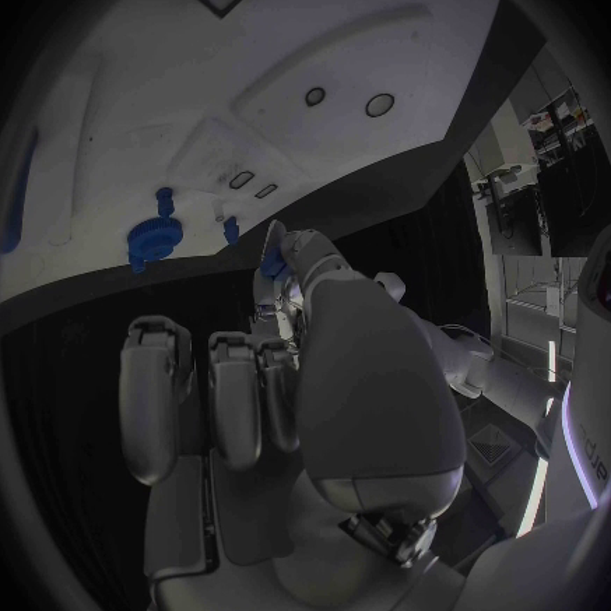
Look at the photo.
Q1. how much behind pixel 229,190 is the small blue peg near 231,228
A1. Estimated 6.6 cm.

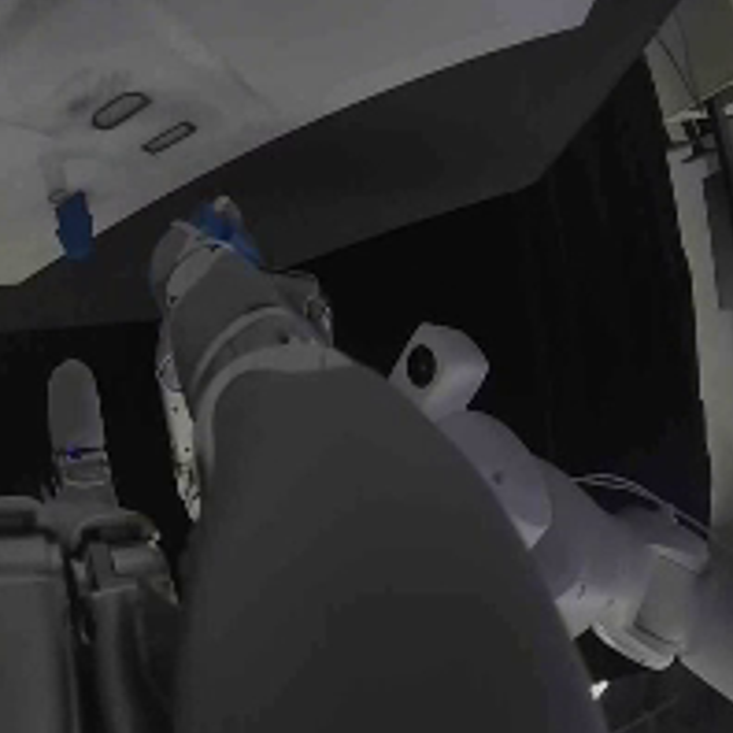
Q2. how much behind pixel 231,116 is pixel 505,172
A2. Estimated 31.7 cm.

